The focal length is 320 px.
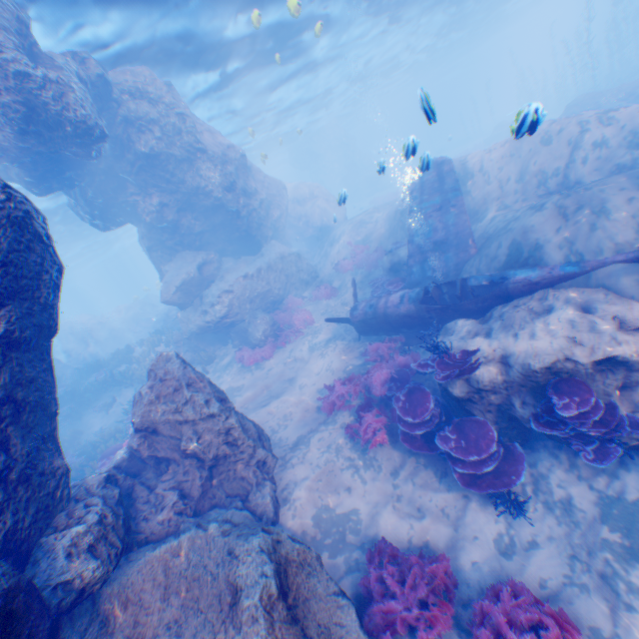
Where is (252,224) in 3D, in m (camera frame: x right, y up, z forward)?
(-3.83, 5.42, 18.16)

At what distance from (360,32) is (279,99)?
8053 mm

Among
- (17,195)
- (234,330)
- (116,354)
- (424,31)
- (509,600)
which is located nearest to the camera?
(509,600)

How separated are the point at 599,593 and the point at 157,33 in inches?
774

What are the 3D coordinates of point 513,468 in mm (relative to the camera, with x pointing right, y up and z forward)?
(3903, -3000, 6422)

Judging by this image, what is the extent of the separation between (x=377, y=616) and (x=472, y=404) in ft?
14.0

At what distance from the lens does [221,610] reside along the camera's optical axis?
4426 mm

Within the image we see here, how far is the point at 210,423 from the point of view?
24.3 ft

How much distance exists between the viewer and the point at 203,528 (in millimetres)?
5680

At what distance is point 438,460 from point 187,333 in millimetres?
13224

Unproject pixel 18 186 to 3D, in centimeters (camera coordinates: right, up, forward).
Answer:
(-1680, 744, 1783)

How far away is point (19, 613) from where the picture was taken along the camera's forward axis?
3277mm

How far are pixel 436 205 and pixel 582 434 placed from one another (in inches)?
361

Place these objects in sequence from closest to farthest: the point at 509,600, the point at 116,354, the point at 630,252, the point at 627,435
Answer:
the point at 509,600
the point at 627,435
the point at 630,252
the point at 116,354

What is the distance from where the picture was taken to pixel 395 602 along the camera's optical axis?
5035 millimetres

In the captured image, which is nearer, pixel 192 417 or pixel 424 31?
pixel 192 417

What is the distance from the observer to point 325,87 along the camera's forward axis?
103 feet

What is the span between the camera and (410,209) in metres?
13.1

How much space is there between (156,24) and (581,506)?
1871 cm

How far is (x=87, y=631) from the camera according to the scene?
4.20 m

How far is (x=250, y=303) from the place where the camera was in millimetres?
16375

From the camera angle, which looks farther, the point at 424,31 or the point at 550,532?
the point at 424,31

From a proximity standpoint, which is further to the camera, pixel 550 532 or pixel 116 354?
pixel 116 354
